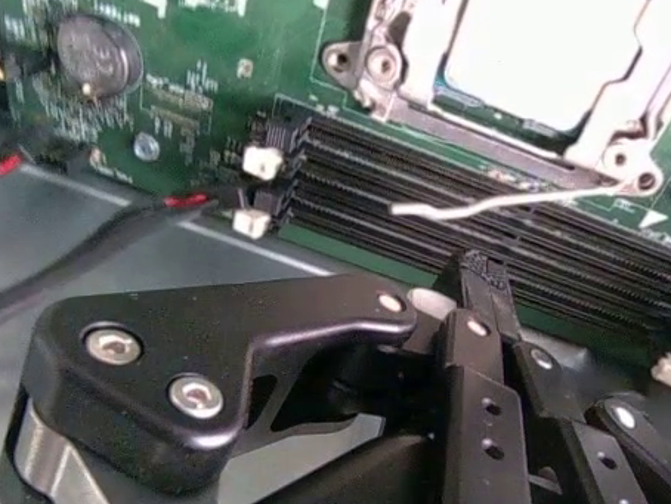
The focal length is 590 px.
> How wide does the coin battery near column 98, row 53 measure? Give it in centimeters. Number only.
2.4
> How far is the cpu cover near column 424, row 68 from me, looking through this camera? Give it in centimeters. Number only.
15.3
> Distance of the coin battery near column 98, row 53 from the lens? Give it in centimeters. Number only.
16.2
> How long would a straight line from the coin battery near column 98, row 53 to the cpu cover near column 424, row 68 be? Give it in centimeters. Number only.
9.2
